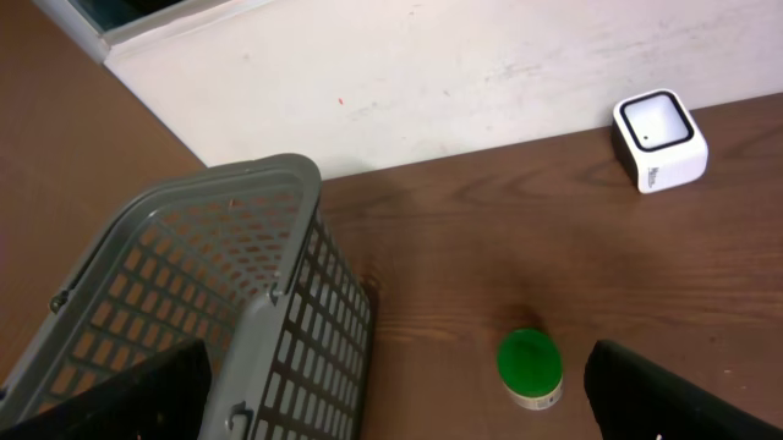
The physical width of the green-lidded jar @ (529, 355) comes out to 6.2 centimeters.
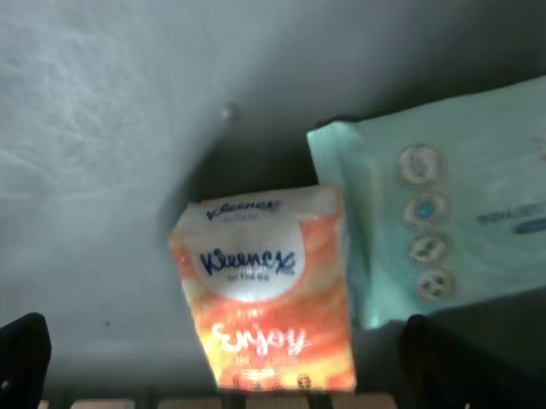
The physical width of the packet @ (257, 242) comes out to 5.1 centimeters.
